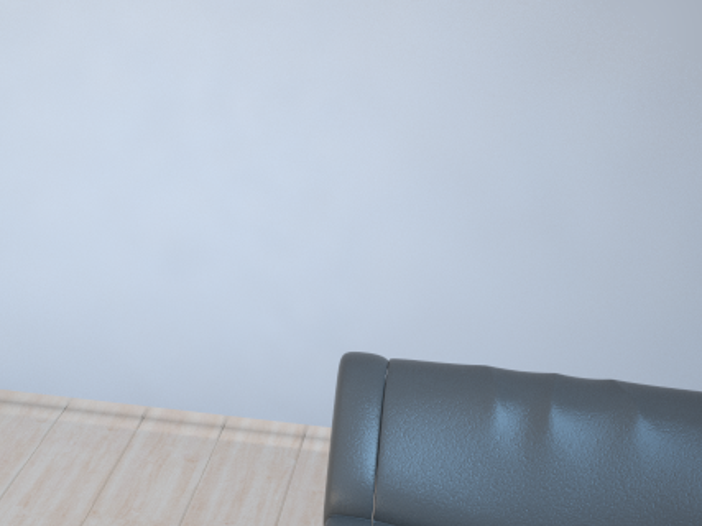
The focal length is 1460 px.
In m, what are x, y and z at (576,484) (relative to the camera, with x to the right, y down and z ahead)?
(0.37, 0.36, 2.40)

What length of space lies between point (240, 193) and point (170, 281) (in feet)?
1.16

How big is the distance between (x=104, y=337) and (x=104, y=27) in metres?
0.94

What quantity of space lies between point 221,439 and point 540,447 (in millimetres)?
2081

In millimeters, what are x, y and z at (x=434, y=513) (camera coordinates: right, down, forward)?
(137, 412, 2402)

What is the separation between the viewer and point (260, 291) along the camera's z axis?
4303 millimetres

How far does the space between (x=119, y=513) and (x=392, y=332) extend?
973mm

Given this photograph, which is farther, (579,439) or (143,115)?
(143,115)

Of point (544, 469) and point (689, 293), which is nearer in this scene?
point (544, 469)

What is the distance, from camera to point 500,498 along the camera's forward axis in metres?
2.41

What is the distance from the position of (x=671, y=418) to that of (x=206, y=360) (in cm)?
219

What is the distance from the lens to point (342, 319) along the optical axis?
14.1 feet

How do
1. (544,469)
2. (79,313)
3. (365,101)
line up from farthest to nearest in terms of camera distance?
(79,313)
(365,101)
(544,469)

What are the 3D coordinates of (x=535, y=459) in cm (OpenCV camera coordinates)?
(30, 32, 241)

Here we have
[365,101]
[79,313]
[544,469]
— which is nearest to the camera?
[544,469]

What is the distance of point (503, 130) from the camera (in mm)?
4087

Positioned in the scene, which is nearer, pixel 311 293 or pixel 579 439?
pixel 579 439

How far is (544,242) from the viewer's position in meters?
4.17

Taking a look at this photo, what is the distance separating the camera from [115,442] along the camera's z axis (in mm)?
4282

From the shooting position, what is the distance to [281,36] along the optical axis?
407cm

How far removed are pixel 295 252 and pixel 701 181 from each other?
116 centimetres

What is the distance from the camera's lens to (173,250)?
4.29 meters

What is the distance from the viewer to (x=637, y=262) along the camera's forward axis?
4165mm
